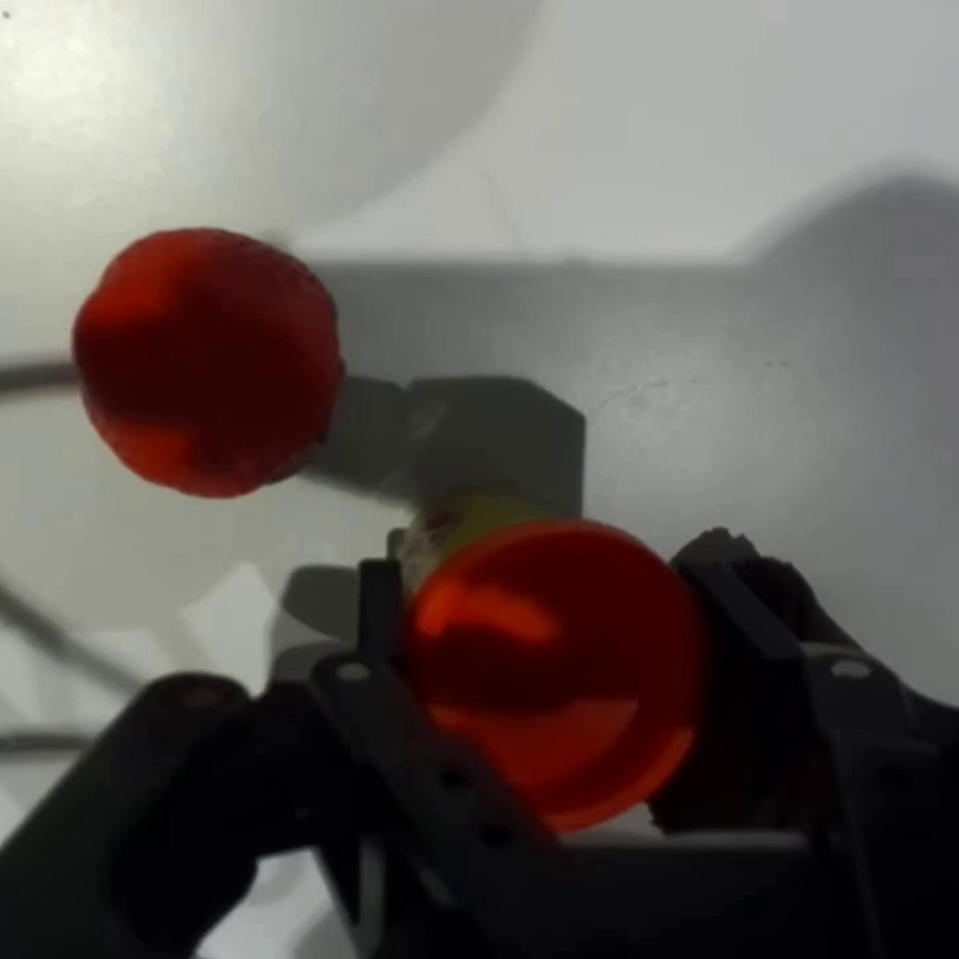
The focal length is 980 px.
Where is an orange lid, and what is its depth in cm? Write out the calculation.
Pixel: (553, 637)
Edge pixels: (453, 556), (681, 760)
Size in the image = √((681 - 453)² + (760 - 556)²) = 306 px
Actual size ≈ 4.9 cm
Distance from the camera = focal length × actual size / size in the image = 980 × 4.9 / 306 = 15.7 cm
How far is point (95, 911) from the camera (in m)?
0.085
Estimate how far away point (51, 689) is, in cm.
20.8
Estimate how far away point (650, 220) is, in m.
0.190
